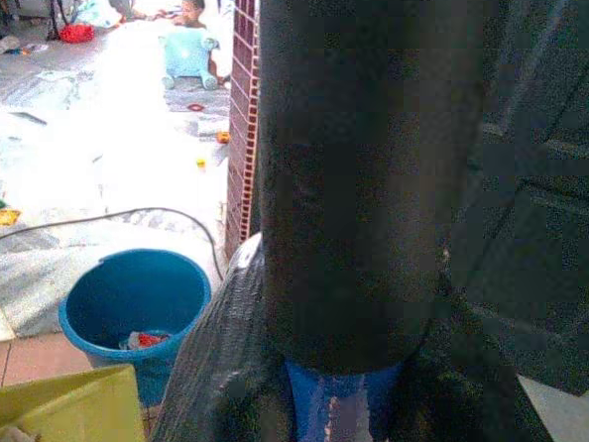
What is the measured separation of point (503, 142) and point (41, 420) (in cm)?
86.8

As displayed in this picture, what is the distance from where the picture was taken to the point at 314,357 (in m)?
0.059

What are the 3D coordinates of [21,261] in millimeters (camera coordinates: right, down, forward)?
(-770, 113, 1132)

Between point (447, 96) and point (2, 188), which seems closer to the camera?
point (447, 96)

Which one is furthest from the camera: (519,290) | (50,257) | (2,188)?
(2,188)

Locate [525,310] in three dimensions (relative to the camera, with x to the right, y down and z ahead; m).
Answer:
(0.512, 0.199, 0.899)

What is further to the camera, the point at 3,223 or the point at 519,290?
the point at 3,223

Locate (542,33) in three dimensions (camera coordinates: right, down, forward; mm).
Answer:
(380, -288, 617)

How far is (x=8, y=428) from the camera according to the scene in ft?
1.826

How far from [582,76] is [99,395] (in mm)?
898

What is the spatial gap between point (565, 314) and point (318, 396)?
101.3 centimetres

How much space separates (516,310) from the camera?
0.905 meters

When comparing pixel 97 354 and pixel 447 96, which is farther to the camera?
pixel 97 354

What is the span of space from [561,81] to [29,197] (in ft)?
4.954

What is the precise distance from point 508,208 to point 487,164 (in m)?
0.108

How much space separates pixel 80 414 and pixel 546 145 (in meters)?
0.875

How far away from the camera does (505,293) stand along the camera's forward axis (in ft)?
2.929

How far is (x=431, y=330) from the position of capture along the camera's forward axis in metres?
0.062

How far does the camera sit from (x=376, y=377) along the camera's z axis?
0.199ft

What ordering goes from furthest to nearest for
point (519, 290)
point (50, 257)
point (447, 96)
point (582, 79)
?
1. point (50, 257)
2. point (519, 290)
3. point (582, 79)
4. point (447, 96)

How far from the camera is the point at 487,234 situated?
838 millimetres

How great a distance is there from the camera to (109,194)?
4.682 ft

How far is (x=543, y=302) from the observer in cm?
87.6
